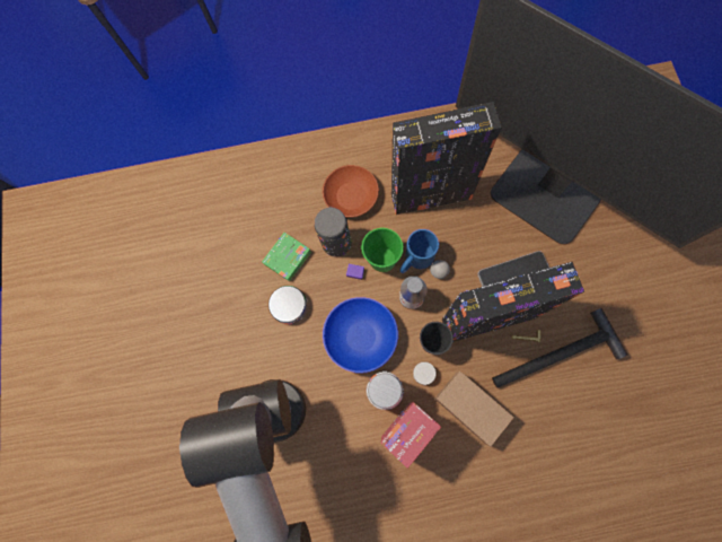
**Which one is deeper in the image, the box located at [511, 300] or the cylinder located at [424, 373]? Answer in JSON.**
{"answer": "cylinder"}

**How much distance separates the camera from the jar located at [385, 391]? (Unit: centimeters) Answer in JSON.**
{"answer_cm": 90.7}

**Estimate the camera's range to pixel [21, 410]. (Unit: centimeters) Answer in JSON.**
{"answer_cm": 108.0}

